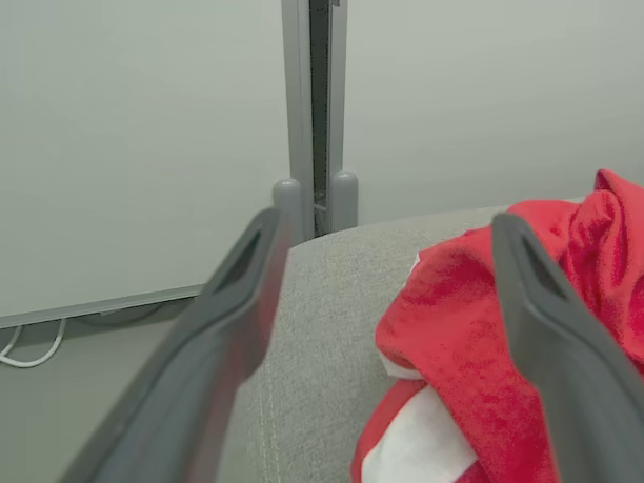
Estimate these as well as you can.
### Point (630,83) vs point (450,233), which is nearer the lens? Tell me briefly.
Looks like point (450,233).

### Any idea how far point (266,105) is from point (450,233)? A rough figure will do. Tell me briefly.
Around 317 millimeters.

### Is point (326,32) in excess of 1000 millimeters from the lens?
no

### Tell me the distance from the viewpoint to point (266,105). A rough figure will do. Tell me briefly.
622 millimeters, roughly.

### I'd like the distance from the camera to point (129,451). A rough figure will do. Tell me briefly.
About 65 millimeters from the camera.

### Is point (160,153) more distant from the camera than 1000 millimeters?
no

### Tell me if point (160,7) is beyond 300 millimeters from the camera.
yes

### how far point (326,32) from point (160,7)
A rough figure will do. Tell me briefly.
That's roughly 177 millimeters.

